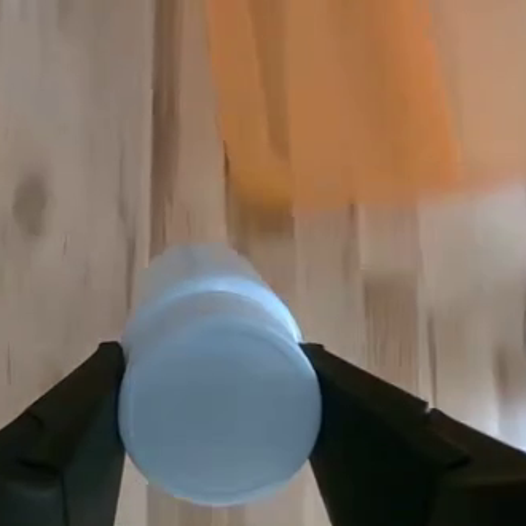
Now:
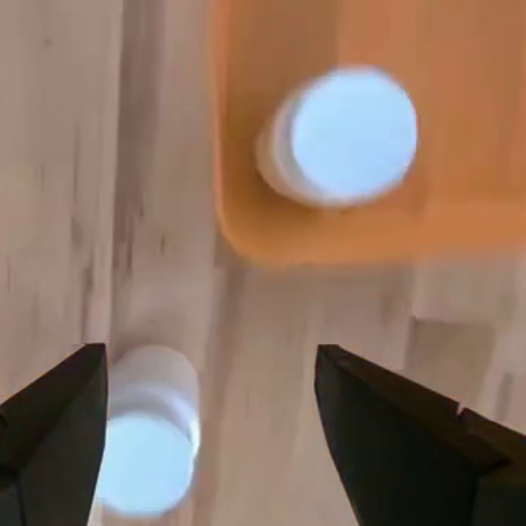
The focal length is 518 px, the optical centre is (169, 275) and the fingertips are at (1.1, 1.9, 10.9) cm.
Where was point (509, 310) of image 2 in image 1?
[420, 263]
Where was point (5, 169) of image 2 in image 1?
[65, 159]
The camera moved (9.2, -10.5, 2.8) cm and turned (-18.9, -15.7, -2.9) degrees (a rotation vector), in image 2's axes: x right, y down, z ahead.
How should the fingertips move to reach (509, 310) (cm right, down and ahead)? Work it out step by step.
Match in image 1: (420, 263)
Lens distortion: small
Without the rotation = (420, 263) rotated by (18.9, 15.7, 2.9) degrees = (662, 82)
Shift in y = 82 - 310 = -228 px
Pixels from centre = 82 - 275 = -193 px
Depth = (focal length * move down - pixels from centre * move ahead) / shift = (518 * (-10.5) - (-193) * 2.8) / (-228) = (-5439 - (-540.4)) / (-228) = -4898.6 / (-228) = 21.5 cm
Right of the camera ≈ 14.3 cm
Down from the camera ≈ 1.5 cm
Offset = (right, down, depth) - fingertips = (14.3, 1.5, 21.5) - (1.1, 1.9, 10.9) = (13.2, -0.4, 10.6) cm
If I closed now, would that point be between the fingertips? no
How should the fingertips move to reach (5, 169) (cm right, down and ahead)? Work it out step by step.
Match in image 1: (65, 159)
Lens distortion: small
Without the rotation = (65, 159) rotated by (18.9, 15.7, 2.9) degrees = (217, -42)
Shift in x = 217 - 5 = 212 px
Pixels from centre = 217 - 169 = 48 px
Depth = (focal length * move right - pixels from centre * move ahead) / shift = (518 * 9.2 - 48 * 2.8) / 212 = (4765.6 - 134.4) / 212 = 4631.2 / 212 = 21.8 cm
Right of the camera = (x - centre x) * depth / focal length = (5 - 169) * 21.8 / 518 = -6.9 cm
Down from the camera = (y - centre y) * depth / focal length = (169 - 275) * 21.8 / 518 = -4.5 cm
Offset = (right, down, depth) - fingertips = (-6.9, -4.5, 21.8) - (1.1, 1.9, 10.9) = (-8.0, -6.4, 10.9) cm
If I closed now, would that point be between the fingertips? no
